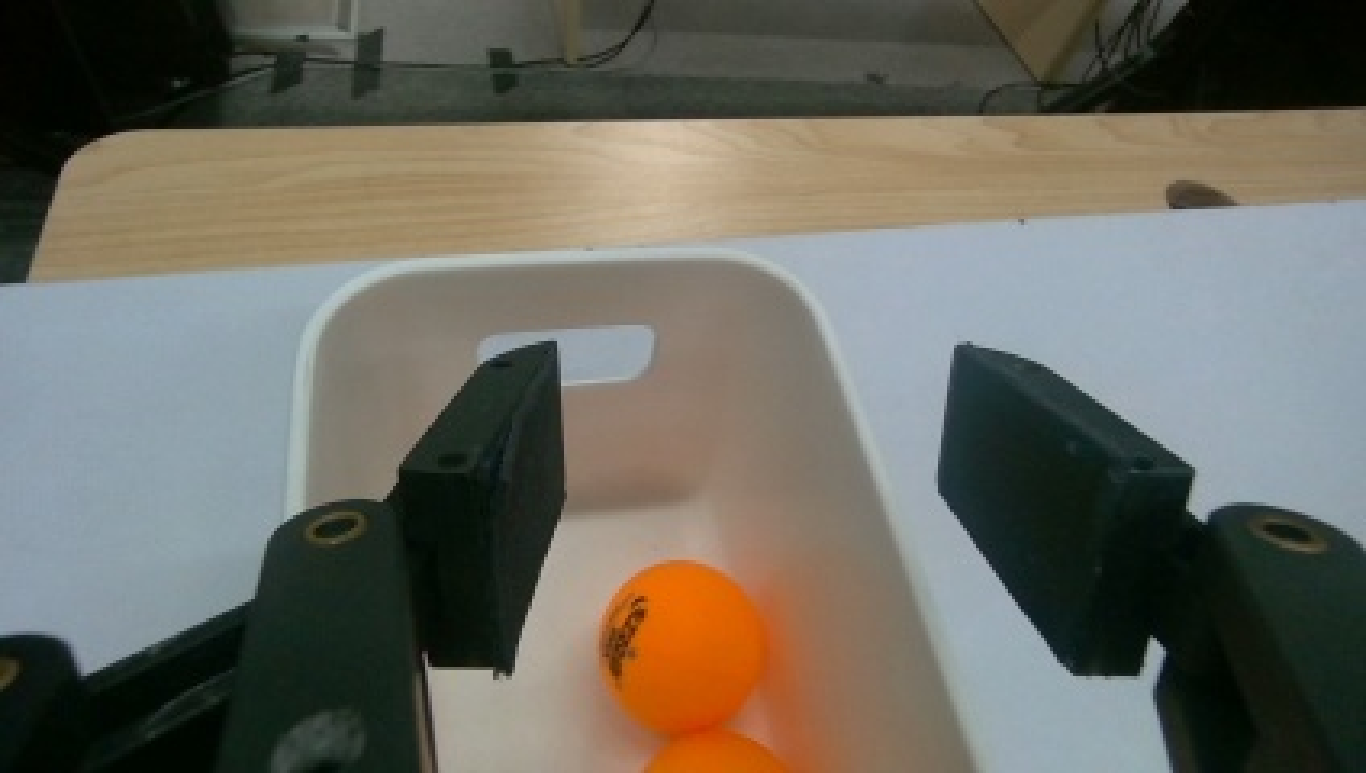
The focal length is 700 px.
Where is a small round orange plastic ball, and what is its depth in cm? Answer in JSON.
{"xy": [681, 642], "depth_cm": 16.3}
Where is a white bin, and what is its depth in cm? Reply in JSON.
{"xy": [720, 449], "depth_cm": 19.6}
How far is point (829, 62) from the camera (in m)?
1.64
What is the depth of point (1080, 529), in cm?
7.5
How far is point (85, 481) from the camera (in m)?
0.20
